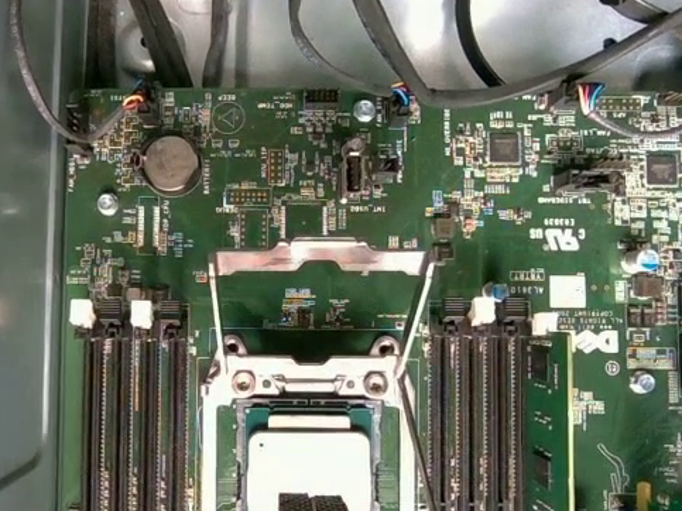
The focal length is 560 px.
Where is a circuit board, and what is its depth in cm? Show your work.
Location: (561, 229)
Endpoints: (63, 347), (681, 352)
Size in pixels = sqrt((681 - 63)^2 + (352 - 347)^2) = 618 px
Real size: about 22.5 cm
Depth = focal length * real size / size in pixels = 560 * 22.5 / 618 = 20.4 cm
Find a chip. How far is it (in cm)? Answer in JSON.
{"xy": [661, 165], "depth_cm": 20.3}
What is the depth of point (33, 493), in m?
0.185
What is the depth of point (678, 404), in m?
0.199
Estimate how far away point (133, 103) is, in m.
0.187
